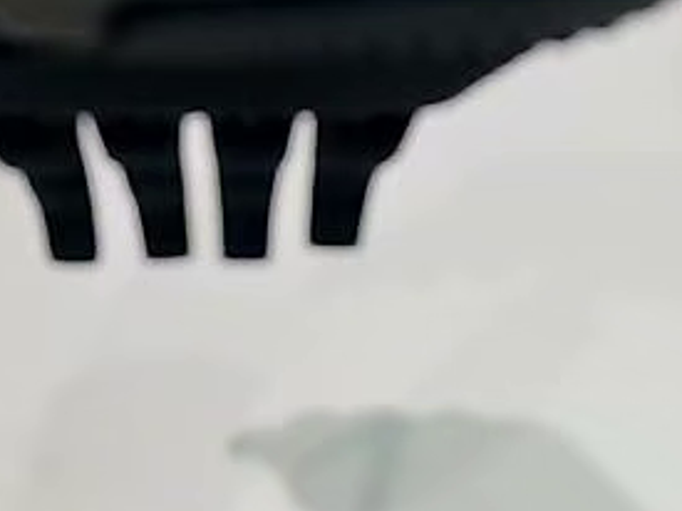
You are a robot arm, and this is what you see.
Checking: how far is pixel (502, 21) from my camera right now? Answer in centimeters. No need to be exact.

about 7 centimeters

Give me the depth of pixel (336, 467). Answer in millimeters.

about 298 millimeters

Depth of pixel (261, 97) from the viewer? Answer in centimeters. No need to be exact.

about 8 centimeters

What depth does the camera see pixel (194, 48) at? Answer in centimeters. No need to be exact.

about 7 centimeters

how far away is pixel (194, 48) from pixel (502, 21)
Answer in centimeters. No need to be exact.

about 3 centimeters

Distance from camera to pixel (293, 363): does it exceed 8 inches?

yes

